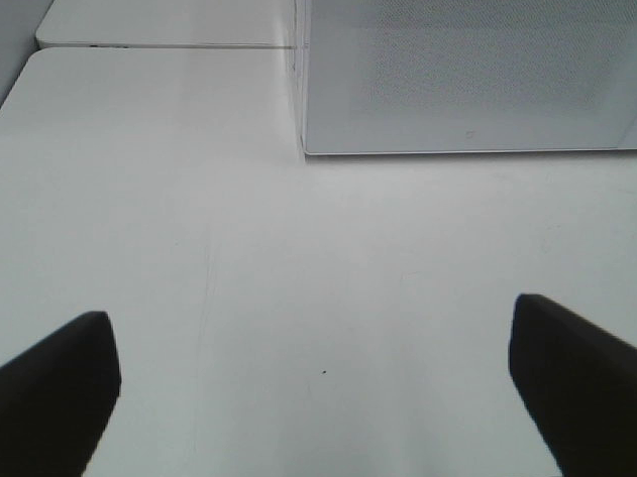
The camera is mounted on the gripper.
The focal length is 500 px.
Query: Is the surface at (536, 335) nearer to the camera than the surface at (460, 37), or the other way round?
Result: The surface at (536, 335)
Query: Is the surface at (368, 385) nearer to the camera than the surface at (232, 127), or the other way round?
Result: The surface at (368, 385)
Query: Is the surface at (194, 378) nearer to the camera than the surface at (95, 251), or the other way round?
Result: The surface at (194, 378)
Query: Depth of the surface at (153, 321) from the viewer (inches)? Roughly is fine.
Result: 16 in
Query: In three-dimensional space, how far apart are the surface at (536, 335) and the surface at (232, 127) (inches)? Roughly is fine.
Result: 20 in
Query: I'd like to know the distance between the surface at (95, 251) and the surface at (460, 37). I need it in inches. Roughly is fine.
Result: 15 in
